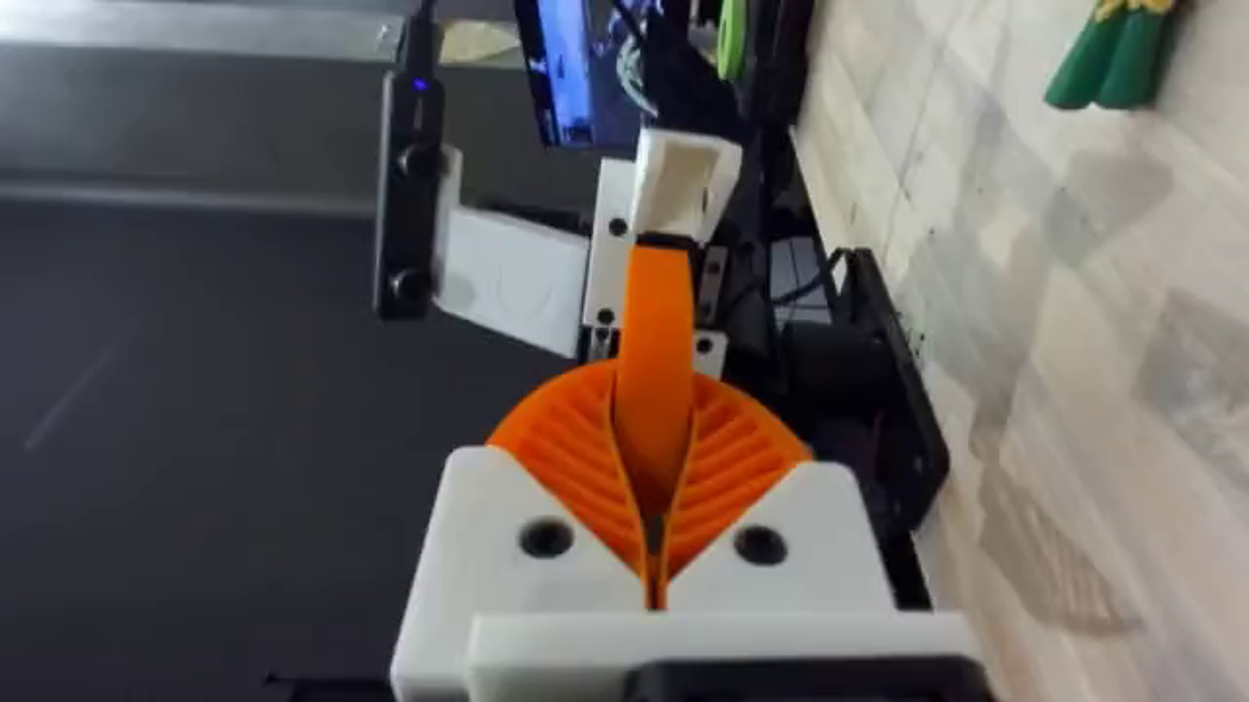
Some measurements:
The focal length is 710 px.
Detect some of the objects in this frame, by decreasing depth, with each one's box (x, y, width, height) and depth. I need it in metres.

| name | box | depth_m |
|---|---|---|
| computer monitor | [515, 0, 145, 148] | 1.562 |
| bright green object | [1046, 0, 129, 109] | 0.240 |

